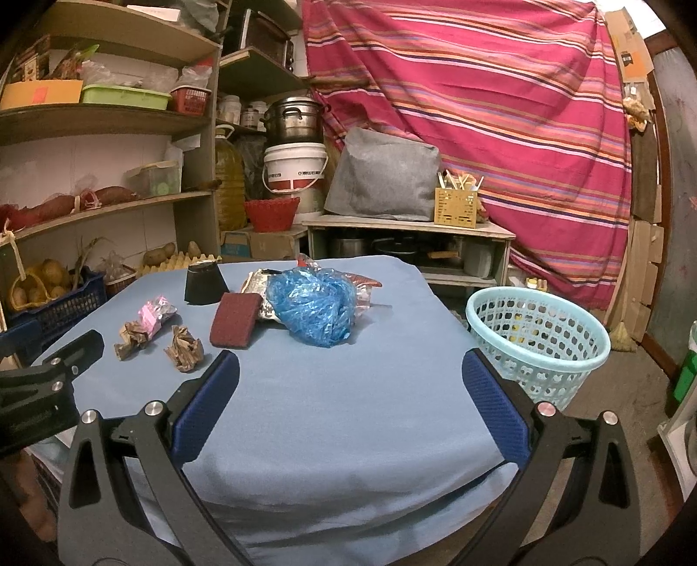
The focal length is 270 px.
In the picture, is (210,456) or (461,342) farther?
(461,342)

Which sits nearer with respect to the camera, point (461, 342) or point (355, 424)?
point (355, 424)

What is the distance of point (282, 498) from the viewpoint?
14.7cm

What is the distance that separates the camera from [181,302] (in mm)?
446

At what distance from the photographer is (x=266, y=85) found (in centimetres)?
107.1

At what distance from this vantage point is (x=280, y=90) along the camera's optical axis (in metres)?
1.18

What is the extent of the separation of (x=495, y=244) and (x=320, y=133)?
89.7cm

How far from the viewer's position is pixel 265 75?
0.96 meters

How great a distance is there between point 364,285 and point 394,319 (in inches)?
2.61

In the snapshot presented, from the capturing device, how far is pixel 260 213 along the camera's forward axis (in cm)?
95.6

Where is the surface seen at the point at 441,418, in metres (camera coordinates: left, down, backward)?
(-0.082, 0.124, -0.203)

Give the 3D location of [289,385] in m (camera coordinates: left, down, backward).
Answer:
(0.060, 0.110, -0.254)

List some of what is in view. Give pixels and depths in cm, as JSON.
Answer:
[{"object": "tabletop", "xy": [348, 414], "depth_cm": 21.7}]

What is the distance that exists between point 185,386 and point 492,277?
102.6 cm

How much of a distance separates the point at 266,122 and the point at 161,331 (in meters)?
1.08

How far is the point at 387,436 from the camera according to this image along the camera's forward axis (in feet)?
0.62

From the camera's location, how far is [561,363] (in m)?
0.22

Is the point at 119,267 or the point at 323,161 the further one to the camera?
the point at 323,161
